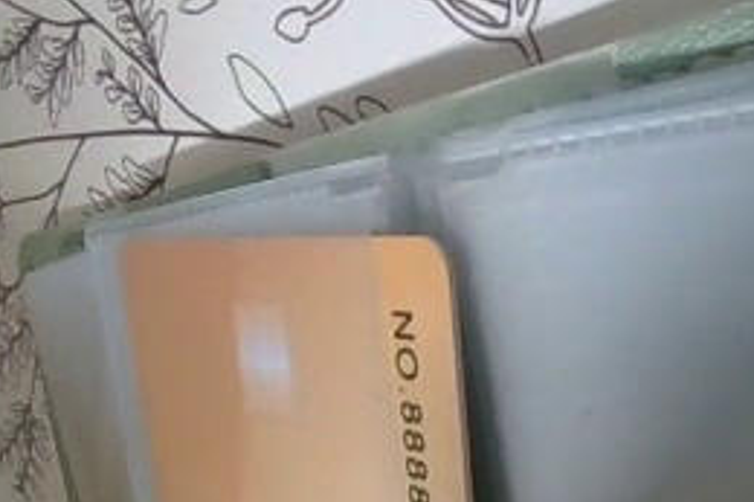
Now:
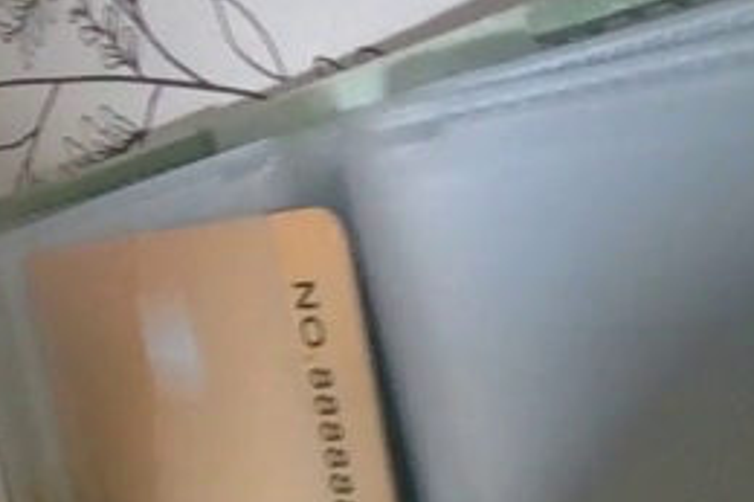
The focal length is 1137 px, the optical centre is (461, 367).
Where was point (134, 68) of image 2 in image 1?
[154, 121]
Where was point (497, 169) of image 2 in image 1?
moved
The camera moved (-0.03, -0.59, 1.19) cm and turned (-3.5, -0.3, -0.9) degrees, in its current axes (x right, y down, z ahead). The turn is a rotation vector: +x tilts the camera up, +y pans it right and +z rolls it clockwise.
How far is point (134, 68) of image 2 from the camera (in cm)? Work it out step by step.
In image 1: (154, 121)
Lens distortion: small
Without the rotation = (154, 121) rotated by (3.5, 0.3, 0.9) degrees = (160, 43)
Parallax in x = 160 - 134 = 26 px
Pixels from centre = 160 - 461 = -301 px
Depth = (focal length × move right - pixels from centre × move ahead) / parallax = (1137 × (-0.03) - (-301) × 1.19) / 26 = (-34.11 - (-358.19)) / 26 = 324.08 / 26 = 12.5 cm
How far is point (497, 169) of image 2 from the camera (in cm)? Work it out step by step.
In image 1: it moved, so can't triangulate
Depth ≈ 8.0 cm
